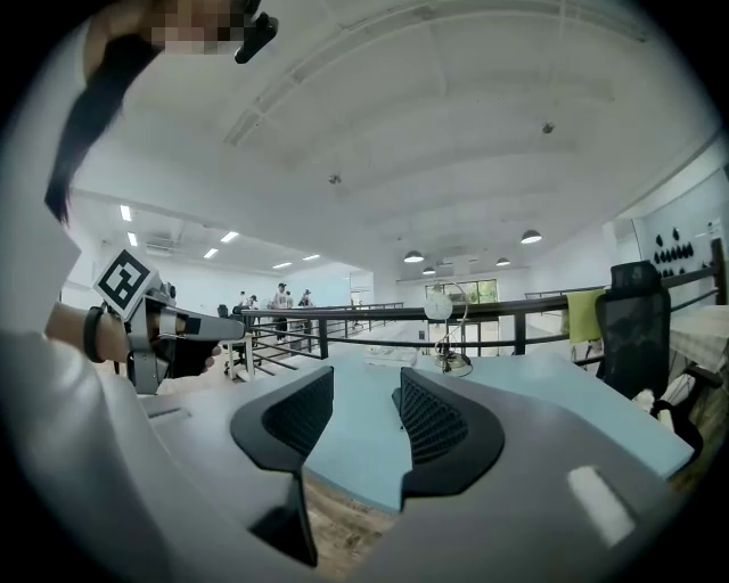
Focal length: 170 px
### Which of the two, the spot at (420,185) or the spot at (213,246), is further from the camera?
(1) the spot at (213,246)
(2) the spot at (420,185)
(1)

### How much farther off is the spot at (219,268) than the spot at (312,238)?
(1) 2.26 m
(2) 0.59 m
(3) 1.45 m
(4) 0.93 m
(3)

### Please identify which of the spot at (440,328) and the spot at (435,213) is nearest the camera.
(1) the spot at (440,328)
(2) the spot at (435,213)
(2)

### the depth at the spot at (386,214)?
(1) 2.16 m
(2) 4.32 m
(2)

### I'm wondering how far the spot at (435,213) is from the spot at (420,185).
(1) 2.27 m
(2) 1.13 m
(2)

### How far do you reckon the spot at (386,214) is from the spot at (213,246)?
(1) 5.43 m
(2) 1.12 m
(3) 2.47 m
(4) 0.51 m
(1)

